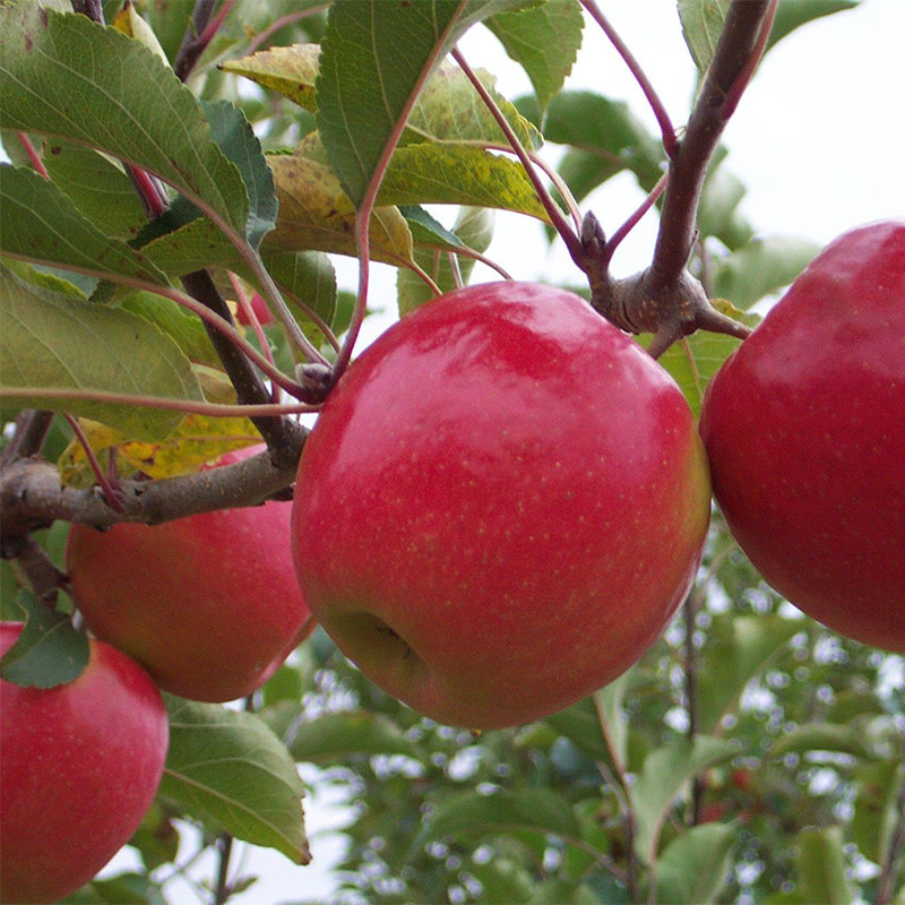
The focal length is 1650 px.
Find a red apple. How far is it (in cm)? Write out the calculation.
Location: (499, 507)
Edge pixels: (428, 714), (574, 296)
Size in the image = sqrt((574 - 428)^2 + (714 - 296)^2) = 443 px
True size ≈ 7.3 cm
Distance from the camera = focal length * true size / size in the image = 1650 * 7.3 / 443 = 27.2 cm
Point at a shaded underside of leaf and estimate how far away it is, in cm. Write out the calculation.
Location: (235, 776)
Edge pixels: (165, 697), (308, 860)
Size in the image = sqrt((308 - 165)^2 + (860 - 697)^2) = 217 px
True size ≈ 5.4 cm
Distance from the camera = focal length * true size / size in the image = 1650 * 5.4 / 217 = 41.1 cm
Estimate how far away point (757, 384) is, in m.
0.284
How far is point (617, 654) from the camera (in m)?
0.279
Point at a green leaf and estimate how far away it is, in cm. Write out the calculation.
Location: (429, 110)
Edge pixels: (227, 62), (540, 135)
Size in the image = sqrt((540 - 227)^2 + (135 - 62)^2) = 321 px
True size ≈ 6.4 cm
Distance from the camera = focal length * true size / size in the image = 1650 * 6.4 / 321 = 32.9 cm
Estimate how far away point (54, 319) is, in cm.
29.8
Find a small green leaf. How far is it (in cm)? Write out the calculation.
Location: (458, 179)
Edge pixels: (386, 172), (533, 188)
Size in the image = sqrt((533 - 386)^2 + (188 - 172)^2) = 148 px
True size ≈ 2.8 cm
Distance from the camera = focal length * true size / size in the image = 1650 * 2.8 / 148 = 31.2 cm
